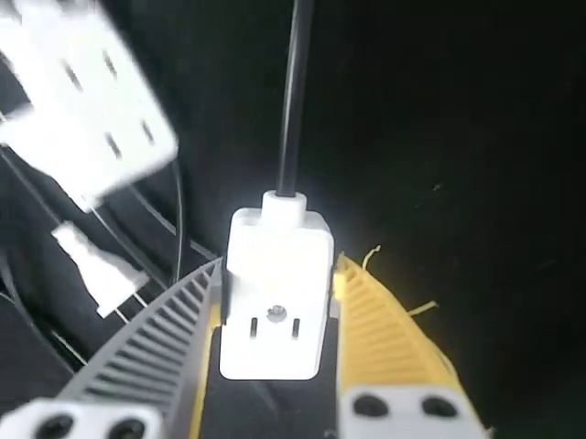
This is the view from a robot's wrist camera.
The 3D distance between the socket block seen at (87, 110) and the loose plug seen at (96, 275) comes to 7.3cm.
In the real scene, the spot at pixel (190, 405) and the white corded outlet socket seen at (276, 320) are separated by 4.3cm, point to point.
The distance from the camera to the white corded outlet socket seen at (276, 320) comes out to 12.4cm.
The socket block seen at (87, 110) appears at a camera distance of 12.3cm.
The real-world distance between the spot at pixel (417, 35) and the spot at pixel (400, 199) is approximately 5.9cm.
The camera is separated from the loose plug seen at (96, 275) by 16.7cm.
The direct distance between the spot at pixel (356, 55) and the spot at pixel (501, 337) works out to 13.6cm.
